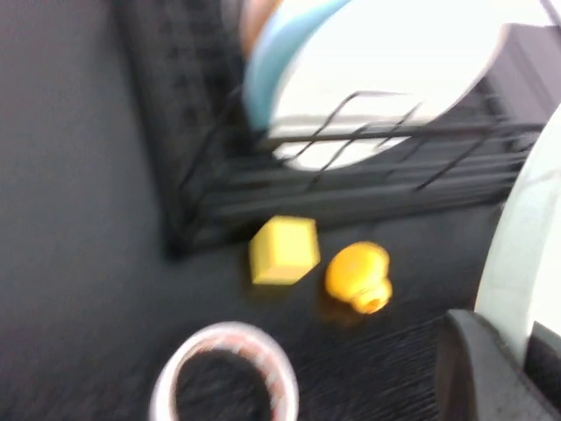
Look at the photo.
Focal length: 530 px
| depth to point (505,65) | 737mm. |
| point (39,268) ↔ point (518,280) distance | 296mm. |
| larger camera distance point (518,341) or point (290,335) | Point (290,335). |
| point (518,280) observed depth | 141mm. |
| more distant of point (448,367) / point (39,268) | Point (39,268). |
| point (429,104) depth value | 449mm. |
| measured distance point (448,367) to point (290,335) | 299mm. |
